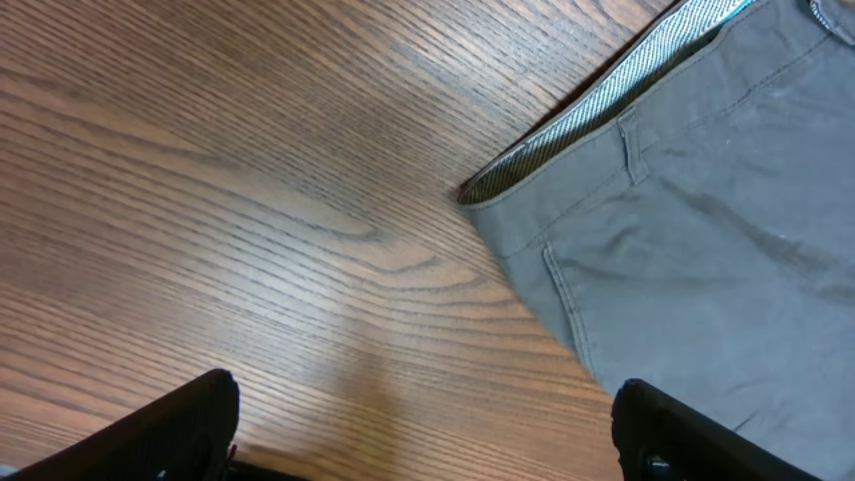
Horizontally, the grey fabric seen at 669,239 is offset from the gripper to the right.
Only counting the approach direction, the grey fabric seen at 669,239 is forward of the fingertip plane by six inches.
